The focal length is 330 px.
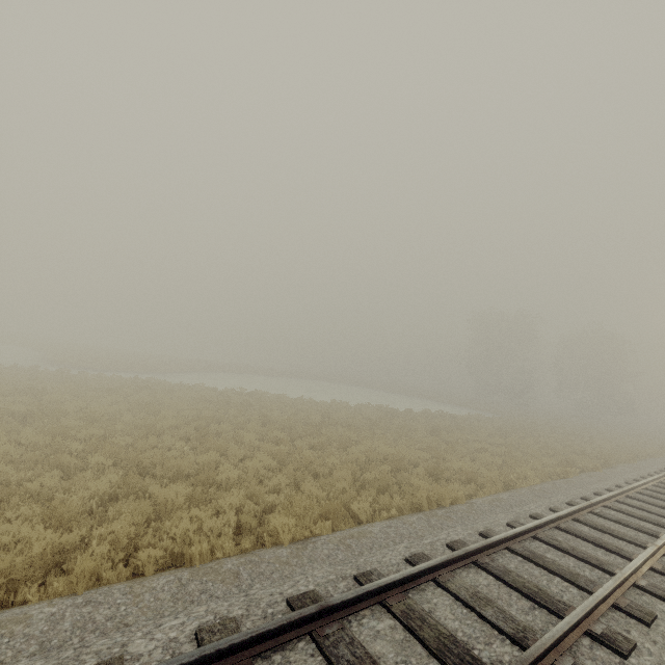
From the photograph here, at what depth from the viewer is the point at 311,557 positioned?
17.5 ft

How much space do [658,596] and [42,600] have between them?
8.81 m

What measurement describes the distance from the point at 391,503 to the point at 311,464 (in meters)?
2.80

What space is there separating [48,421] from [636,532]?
1731 cm

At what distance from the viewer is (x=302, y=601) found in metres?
4.09

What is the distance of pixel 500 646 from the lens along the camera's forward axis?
153 inches

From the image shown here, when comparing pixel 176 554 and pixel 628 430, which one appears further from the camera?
pixel 628 430

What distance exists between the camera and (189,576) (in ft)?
14.9

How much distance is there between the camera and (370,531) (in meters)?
6.44

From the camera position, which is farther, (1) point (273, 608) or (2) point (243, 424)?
(2) point (243, 424)

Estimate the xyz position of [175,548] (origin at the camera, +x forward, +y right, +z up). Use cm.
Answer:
(562, -266, -364)

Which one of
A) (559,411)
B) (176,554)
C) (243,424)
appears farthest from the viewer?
(559,411)

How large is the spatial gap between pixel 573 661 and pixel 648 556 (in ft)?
13.3

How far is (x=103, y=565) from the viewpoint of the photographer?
16.1 ft

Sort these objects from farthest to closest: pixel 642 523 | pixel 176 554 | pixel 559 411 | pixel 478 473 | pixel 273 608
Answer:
1. pixel 559 411
2. pixel 478 473
3. pixel 642 523
4. pixel 176 554
5. pixel 273 608

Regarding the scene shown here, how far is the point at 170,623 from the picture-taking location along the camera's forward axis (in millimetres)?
3605

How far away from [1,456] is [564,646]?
1125 cm

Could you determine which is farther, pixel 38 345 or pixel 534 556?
pixel 38 345

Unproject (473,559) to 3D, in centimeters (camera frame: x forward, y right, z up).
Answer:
(552, 234, -377)

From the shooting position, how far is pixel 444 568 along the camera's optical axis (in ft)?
16.8
